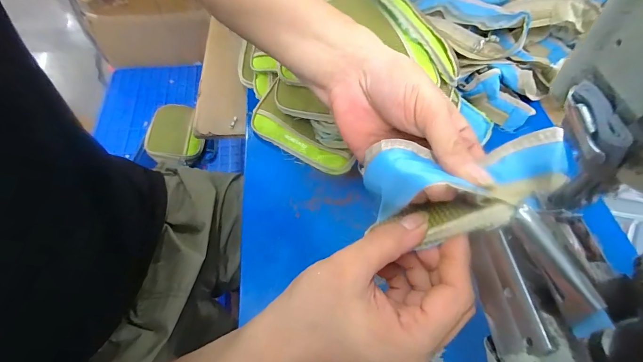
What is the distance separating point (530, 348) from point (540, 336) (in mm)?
11

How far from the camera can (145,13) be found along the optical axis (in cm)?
102.0

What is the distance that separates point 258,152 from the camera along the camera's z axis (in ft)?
1.788

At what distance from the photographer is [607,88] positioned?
12.5 centimetres

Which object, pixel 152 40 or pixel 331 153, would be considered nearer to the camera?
pixel 331 153

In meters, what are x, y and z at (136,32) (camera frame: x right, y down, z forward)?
(-0.604, -0.483, 1.073)

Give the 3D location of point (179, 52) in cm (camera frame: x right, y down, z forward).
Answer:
(-47.7, -43.2, 110.6)

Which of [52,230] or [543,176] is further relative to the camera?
[52,230]

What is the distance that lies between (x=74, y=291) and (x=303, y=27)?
415 millimetres

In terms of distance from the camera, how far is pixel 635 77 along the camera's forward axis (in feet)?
0.375

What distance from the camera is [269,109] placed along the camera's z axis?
21.78 inches

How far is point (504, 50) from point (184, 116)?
82.5cm

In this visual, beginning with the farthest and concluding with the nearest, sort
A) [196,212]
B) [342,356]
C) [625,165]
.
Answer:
[196,212]
[342,356]
[625,165]

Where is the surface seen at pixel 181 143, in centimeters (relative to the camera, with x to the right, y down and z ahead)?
(-40.0, -10.6, 94.4)

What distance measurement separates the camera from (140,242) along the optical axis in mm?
468

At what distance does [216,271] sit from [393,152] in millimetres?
391

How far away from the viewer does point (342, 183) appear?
514mm

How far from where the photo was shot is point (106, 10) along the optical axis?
3.366 ft

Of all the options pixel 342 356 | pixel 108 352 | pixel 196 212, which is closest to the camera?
pixel 342 356

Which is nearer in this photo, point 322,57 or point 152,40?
point 322,57

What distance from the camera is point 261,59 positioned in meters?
0.598

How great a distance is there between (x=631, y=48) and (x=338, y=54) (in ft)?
0.571

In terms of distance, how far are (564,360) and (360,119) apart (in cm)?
18.5
